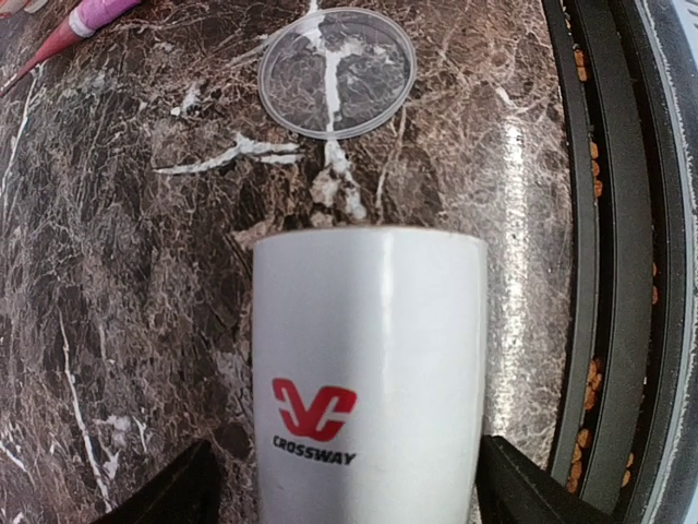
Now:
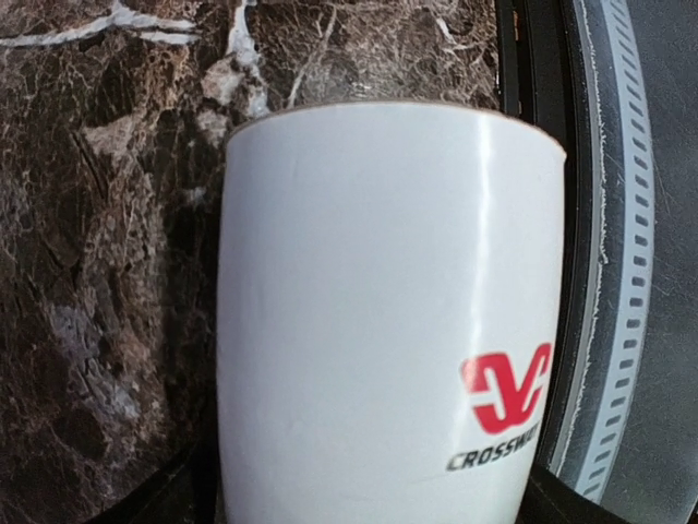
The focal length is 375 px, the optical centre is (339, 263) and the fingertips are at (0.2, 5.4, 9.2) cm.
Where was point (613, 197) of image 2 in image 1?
out of view
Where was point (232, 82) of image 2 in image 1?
[332, 187]
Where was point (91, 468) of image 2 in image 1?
[237, 466]
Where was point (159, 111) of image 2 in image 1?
[283, 216]
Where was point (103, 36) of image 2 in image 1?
[234, 163]
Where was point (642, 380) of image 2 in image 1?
out of view
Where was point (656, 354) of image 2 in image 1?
out of view
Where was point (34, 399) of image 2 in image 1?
[202, 414]
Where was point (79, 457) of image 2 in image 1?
[229, 457]
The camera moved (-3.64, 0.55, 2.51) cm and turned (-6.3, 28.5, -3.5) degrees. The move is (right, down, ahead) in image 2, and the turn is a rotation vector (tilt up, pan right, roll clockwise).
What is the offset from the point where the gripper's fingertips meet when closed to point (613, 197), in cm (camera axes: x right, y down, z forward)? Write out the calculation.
Same point in image 1: out of view, so can't triangulate
Estimated depth ≈ 14.4 cm
Right of the camera ≈ 13.1 cm
Down from the camera ≈ -3.2 cm
Offset = (right, down, depth) − fingertips = (13.1, -3.2, 14.4) − (0.2, 5.4, 9.2) = (12.9, -8.6, 5.2) cm
If I closed now, would that point be between the fingertips? no
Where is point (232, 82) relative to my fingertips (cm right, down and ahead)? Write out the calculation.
Same point in image 1: (332, 187)
Lens distortion: too large to triangulate
Estimated depth ≈ 9.5 cm
Right of the camera ≈ -3.0 cm
Down from the camera ≈ -5.1 cm
Offset = (right, down, depth) − fingertips = (-3.0, -5.1, 9.5) − (0.2, 5.4, 9.2) = (-3.2, -10.5, 0.3) cm
If I closed now, would that point be between the fingertips? no
